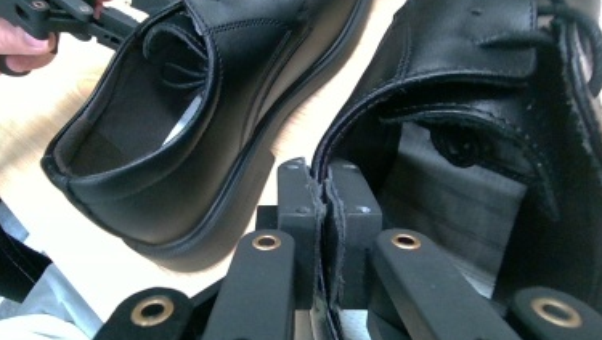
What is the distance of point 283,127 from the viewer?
0.786 ft

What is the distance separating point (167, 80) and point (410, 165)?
151 mm

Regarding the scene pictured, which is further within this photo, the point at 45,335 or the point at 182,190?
the point at 45,335

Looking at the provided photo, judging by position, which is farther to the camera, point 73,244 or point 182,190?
point 73,244

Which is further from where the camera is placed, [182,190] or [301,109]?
[301,109]

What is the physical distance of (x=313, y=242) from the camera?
8.1cm

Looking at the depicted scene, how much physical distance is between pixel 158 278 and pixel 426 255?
0.654 feet

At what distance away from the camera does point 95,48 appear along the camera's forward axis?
13.98 inches

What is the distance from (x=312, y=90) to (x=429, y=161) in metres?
0.091

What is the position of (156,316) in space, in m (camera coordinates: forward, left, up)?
(0.053, 0.023, -0.023)

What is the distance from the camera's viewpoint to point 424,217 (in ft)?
0.614

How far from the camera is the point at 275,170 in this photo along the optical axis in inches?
9.01

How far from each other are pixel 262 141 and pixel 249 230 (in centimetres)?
5.5

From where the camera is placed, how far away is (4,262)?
0.377 m

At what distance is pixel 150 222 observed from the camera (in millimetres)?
166

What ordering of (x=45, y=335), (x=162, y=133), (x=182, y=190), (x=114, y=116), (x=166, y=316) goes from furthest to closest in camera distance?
(x=45, y=335) > (x=162, y=133) > (x=114, y=116) > (x=182, y=190) > (x=166, y=316)

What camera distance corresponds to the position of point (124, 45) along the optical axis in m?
0.184

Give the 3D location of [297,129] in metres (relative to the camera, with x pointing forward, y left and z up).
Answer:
(0.236, 0.002, 0.028)

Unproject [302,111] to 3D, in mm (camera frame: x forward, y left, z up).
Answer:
(241, -1, 40)

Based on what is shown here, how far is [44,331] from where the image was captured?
0.915 feet

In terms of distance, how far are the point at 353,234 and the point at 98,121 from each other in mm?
166

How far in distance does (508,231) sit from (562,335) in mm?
136

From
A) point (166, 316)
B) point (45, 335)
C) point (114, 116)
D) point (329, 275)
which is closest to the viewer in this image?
point (166, 316)
